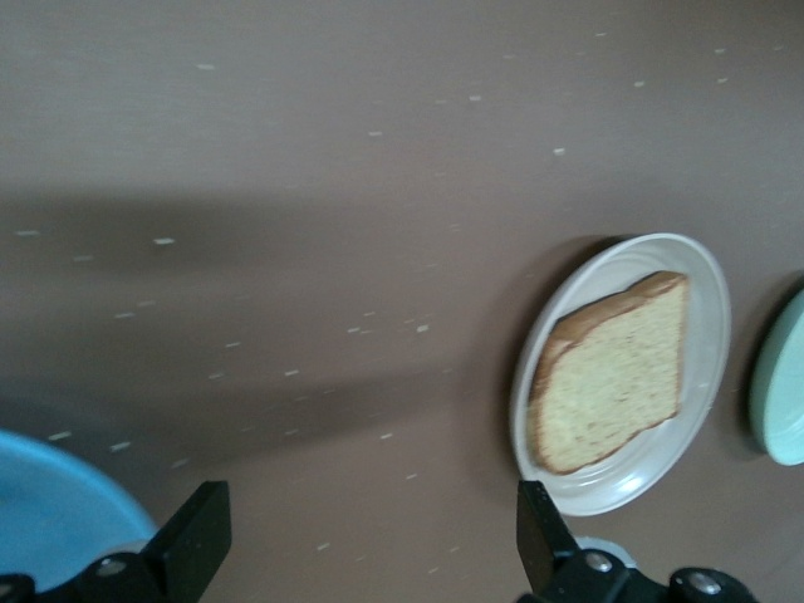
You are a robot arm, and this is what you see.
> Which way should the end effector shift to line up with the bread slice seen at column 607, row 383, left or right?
right
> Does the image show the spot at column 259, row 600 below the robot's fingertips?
yes
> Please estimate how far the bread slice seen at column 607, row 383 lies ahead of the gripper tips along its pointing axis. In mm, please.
160
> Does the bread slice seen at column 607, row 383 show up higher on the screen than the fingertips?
yes
